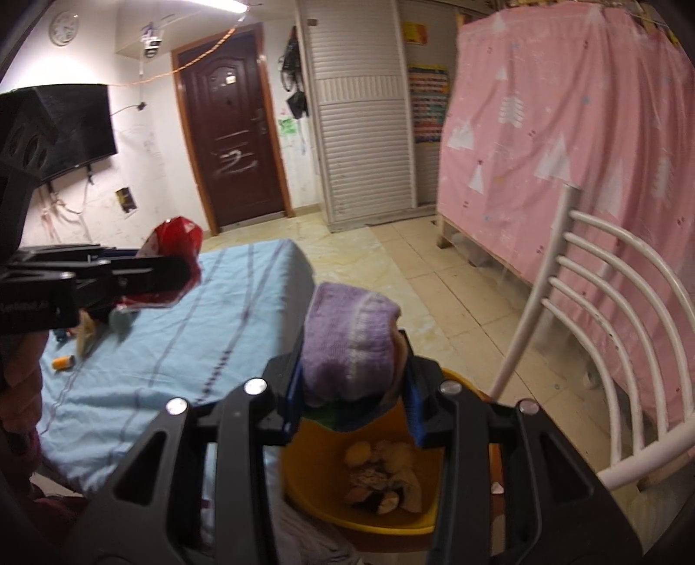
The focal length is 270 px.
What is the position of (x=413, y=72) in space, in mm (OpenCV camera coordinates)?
(477, -1574, 1617)

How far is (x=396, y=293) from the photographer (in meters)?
1.443

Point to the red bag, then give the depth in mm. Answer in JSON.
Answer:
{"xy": [174, 234], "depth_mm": 118}

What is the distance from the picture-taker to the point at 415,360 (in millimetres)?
92

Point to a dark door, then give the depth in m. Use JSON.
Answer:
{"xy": [235, 143], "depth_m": 2.156}

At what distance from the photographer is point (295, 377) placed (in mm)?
84

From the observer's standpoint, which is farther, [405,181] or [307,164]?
[307,164]

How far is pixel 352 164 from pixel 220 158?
133.7cm

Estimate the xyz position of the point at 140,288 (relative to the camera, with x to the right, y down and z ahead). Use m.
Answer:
(-0.100, 0.007, 0.097)

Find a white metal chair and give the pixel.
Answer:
(608,330)

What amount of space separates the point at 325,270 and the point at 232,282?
1.407m

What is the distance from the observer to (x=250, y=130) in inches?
83.93

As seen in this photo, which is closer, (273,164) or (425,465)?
(425,465)

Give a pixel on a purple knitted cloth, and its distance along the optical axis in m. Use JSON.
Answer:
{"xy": [348, 339], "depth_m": 0.088}

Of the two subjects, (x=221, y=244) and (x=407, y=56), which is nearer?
(x=407, y=56)

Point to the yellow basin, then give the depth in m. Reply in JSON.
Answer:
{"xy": [312, 474], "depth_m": 0.287}

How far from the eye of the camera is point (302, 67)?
4.718ft

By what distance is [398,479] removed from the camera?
0.338 metres

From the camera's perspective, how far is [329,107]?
1.630 metres

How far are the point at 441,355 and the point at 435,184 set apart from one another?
63.77 inches

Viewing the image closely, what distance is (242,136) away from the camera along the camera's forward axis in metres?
2.139

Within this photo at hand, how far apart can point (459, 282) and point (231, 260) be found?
4.428ft
